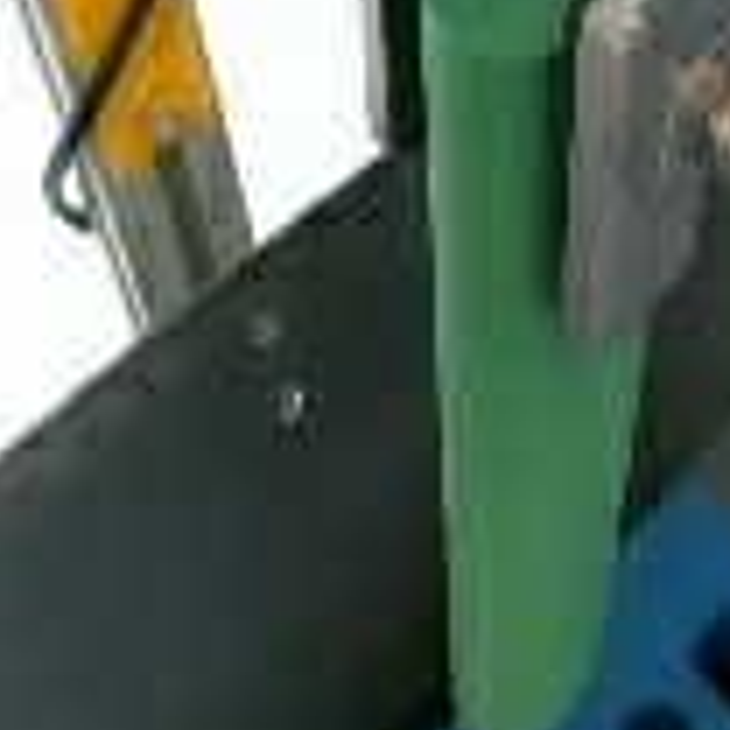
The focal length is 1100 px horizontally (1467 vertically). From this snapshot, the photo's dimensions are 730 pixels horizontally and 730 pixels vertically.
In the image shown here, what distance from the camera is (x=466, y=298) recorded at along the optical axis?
15.2cm

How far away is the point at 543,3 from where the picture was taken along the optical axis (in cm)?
12.2

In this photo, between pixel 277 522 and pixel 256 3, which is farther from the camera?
pixel 256 3

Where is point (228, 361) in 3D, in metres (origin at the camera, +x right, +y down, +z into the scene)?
(-0.035, -0.001, 0.288)

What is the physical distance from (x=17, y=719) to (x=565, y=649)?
14.5cm

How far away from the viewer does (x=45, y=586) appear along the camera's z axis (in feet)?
0.912

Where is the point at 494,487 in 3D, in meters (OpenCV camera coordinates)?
(0.022, 0.015, 0.178)

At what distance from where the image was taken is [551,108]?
0.125m

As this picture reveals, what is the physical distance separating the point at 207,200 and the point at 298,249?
0.183 feet

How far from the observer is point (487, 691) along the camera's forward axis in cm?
22.9

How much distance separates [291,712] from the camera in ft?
1.094

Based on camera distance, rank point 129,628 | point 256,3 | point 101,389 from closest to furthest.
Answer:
point 101,389 → point 129,628 → point 256,3

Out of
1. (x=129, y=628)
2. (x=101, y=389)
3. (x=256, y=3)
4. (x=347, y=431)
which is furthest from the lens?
(x=256, y=3)

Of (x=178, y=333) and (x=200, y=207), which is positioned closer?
(x=178, y=333)

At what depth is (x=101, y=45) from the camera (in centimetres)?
28.7

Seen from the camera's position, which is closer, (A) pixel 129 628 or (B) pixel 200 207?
(A) pixel 129 628

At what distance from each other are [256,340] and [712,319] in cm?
18.2

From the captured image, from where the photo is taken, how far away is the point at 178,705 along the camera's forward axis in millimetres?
310

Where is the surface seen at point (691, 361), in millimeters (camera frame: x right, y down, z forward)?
(118, -1, 387)

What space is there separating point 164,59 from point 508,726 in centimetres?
16.0

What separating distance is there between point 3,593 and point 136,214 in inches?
3.60

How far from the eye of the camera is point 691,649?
0.316 m

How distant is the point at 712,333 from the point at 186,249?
0.619 ft
